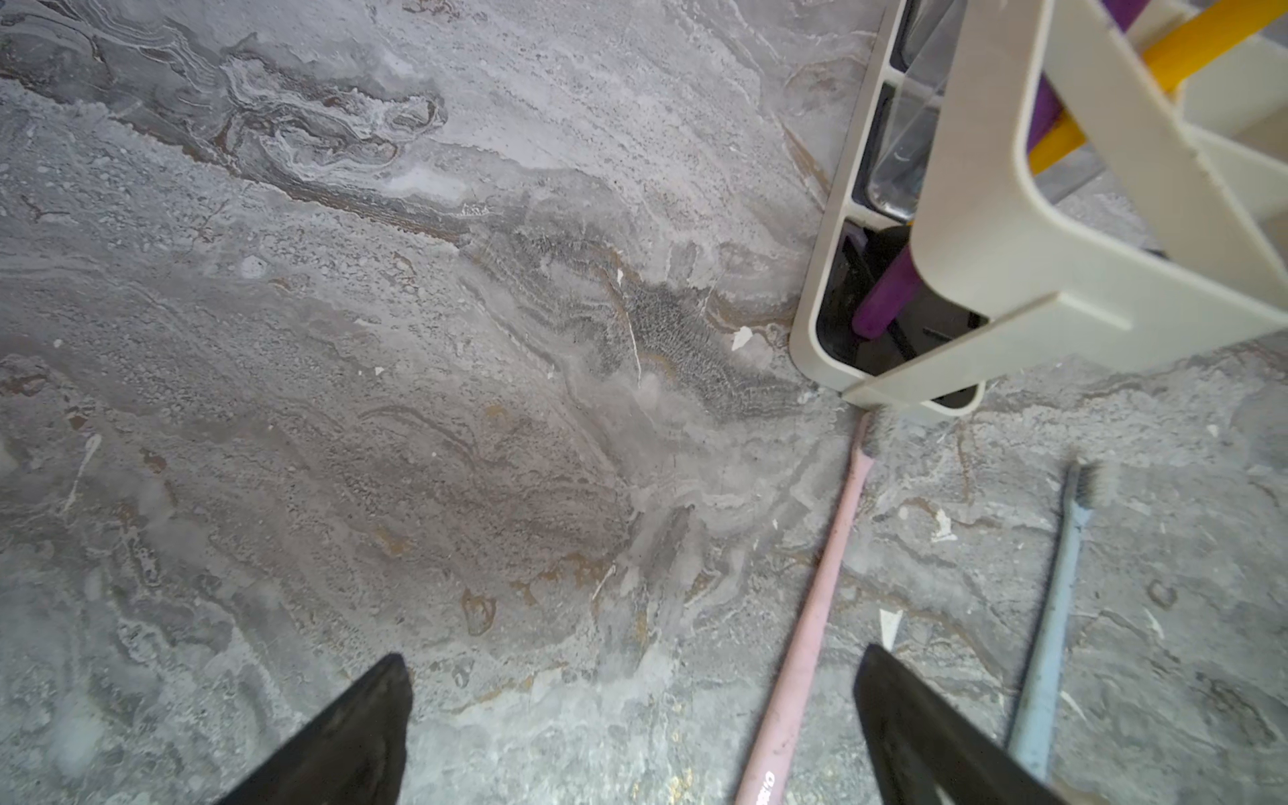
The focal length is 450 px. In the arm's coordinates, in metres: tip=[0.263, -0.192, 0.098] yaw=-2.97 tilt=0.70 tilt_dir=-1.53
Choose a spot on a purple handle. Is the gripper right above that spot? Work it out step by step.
Purple handle: pixel (885, 293)
Where the gripper would land: (609, 597)
Gap right in the image: about 0.107 m
Gap up in the image: about 0.111 m
Image right, in the arm's axes = (cos(yaw), sin(yaw)) = (cos(-2.97), sin(-2.97)) = (-0.985, -0.171)
Image up, in the arm's axes = (-sin(yaw), cos(yaw)) = (0.171, -0.985)
Move = gap right * image right + gap up * image up = 0.107 * (-0.985, -0.171) + 0.111 * (0.171, -0.985) = (-0.086, -0.128) m
New position = tip + move = (0.263, -0.192) + (-0.086, -0.128) = (0.177, -0.320) m
Distance to move = sqrt((-0.086)^2 + (-0.128)^2) = 0.154 m
Lined up (within 0.02 m)? 0.154 >= 0.02, so no
